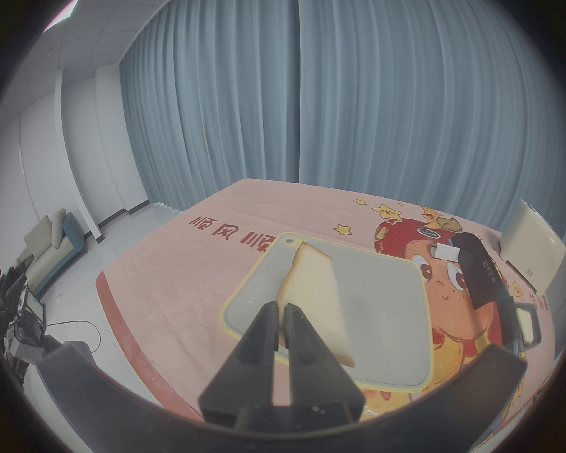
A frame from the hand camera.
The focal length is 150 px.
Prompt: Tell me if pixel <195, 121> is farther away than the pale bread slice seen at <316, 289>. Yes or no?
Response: Yes

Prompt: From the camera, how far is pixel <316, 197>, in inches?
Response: Roughly 17.0 in

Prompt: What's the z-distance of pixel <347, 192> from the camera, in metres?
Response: Roughly 0.460 m

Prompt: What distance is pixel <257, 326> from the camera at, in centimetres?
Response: Roughly 6.7 cm

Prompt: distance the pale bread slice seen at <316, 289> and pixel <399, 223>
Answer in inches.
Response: Roughly 12.9 in

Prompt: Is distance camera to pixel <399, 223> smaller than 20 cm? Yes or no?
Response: No

